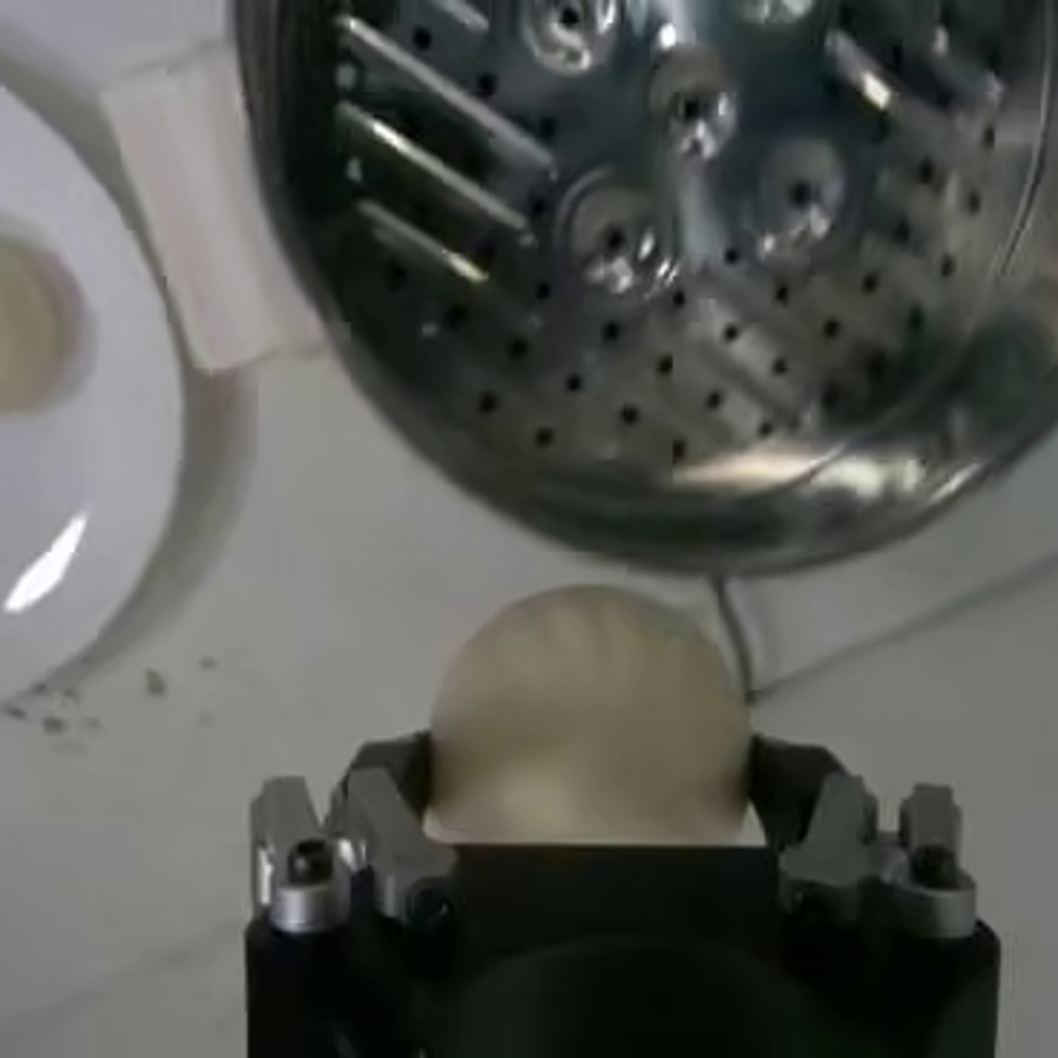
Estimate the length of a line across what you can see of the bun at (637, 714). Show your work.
Real size ≈ 7.9 cm
Edge pixels: (432, 714), (748, 714)
Size in the image = 748 - 432 = 316 px
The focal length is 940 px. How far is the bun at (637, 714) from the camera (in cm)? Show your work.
Distance = focal length · real size / size in the image = 940 · 7.9 / 316 = 23.5 cm
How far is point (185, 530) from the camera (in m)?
0.475
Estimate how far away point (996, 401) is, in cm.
31.2
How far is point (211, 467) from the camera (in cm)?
46.9
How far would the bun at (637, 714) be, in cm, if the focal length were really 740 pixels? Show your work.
Distance = focal length · real size / size in the image = 740 · 7.9 / 316 = 18.5 cm
